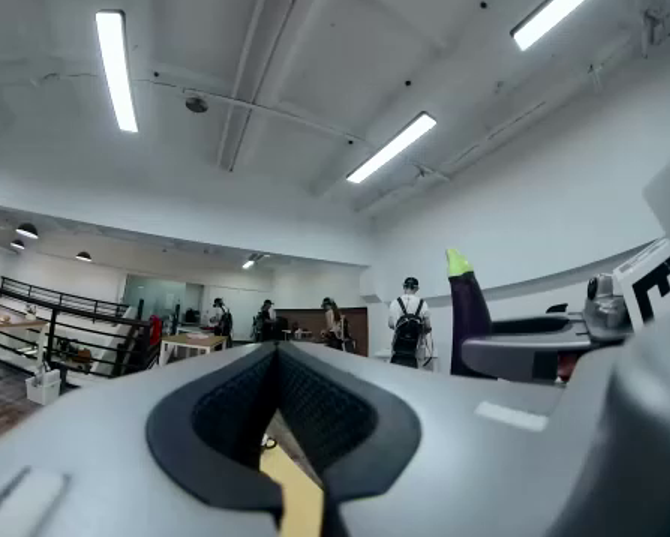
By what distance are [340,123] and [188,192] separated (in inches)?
96.26

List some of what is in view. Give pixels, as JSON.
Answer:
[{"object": "eggplant", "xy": [465, 303]}]

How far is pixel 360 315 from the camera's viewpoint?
5.081 meters

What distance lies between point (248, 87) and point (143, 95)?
57.29 inches

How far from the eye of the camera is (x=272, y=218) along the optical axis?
138.48 inches

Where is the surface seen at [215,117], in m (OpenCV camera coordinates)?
(-1.519, -2.005, 2.297)

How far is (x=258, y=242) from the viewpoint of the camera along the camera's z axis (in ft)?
10.826

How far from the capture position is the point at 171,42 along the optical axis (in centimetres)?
119.8

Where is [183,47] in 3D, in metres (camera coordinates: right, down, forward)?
(-1.421, -2.264, 1.294)

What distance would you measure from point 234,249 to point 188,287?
3.216 m

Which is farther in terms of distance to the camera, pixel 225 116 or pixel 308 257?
pixel 308 257

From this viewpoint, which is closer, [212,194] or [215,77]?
[215,77]

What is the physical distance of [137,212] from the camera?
7.521 ft

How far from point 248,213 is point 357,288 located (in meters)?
3.028

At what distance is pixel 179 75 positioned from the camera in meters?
1.588

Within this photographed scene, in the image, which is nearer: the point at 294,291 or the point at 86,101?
the point at 86,101

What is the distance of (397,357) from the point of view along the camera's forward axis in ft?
8.946

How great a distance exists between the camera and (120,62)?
0.727 m
